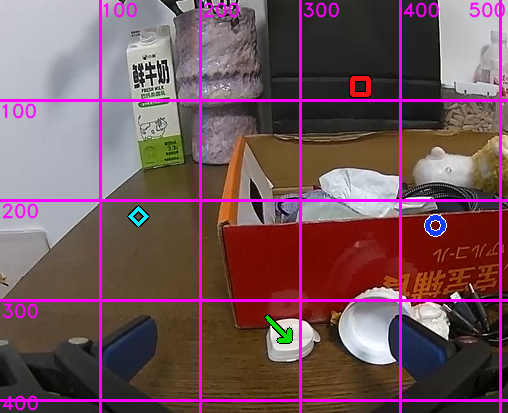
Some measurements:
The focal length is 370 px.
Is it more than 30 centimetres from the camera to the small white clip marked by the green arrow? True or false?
false
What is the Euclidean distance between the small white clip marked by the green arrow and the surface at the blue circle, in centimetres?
roughly 10.4 centimetres
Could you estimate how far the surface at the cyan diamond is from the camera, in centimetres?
It's roughly 41.3 centimetres from the lens.
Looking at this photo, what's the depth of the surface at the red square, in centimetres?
I'd say 50.3 centimetres.
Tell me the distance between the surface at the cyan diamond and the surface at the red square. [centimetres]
My estimate is 35.8 centimetres.
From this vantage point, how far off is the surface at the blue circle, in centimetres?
The camera is 18.3 centimetres from the surface at the blue circle.
